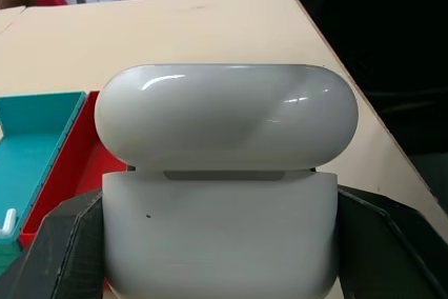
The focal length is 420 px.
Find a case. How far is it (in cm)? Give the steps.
Pixel: (219, 193)
Endpoints: (102, 190), (337, 190)
Size in the image = 337 - 102 = 235 px
True size ~ 5.0 cm
Distance = focal length * true size / size in the image = 420 * 5.0 / 235 = 8.9 cm
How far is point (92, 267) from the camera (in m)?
0.080
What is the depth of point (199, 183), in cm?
8.5
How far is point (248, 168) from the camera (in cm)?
8.3
